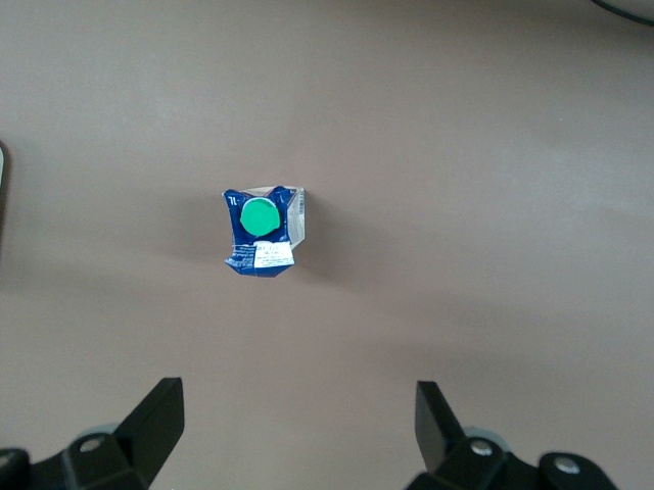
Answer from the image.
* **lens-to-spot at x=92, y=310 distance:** 22 in
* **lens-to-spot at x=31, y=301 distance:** 22 in
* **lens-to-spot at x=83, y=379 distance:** 23 in
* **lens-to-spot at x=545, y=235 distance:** 22 in
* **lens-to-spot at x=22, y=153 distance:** 21 in
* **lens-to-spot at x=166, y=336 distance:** 22 in
